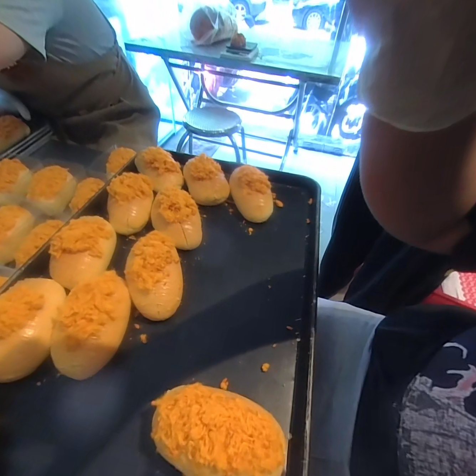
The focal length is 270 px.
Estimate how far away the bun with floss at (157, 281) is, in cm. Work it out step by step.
Edge pixels: (142, 236), (168, 318)
Real size ≈ 11.9 cm
Apparent size = √((168 - 142)² + (318 - 236)²) = 86 px
Distance from the camera = focal length × real size / apparent size = 270 × 11.9 / 86 = 37.4 cm
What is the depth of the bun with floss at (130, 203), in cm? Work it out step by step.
Edge pixels: (129, 172), (129, 235)
Real size ≈ 11.1 cm
Apparent size = 235 - 172 = 63 px
Distance from the camera = focal length × real size / apparent size = 270 × 11.1 / 63 = 47.6 cm
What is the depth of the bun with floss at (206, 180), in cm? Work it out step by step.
Edge pixels: (195, 156), (217, 205)
Real size ≈ 10.7 cm
Apparent size = √((217 - 195)² + (205 - 156)²) = 54 px
Distance from the camera = focal length × real size / apparent size = 270 × 10.7 / 54 = 53.5 cm
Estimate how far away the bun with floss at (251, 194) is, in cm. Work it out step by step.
Edge pixels: (251, 165), (252, 222)
Real size ≈ 10.9 cm
Apparent size = √((252 - 251)² + (222 - 165)²) = 57 px
Distance from the camera = focal length × real size / apparent size = 270 × 10.9 / 57 = 51.6 cm
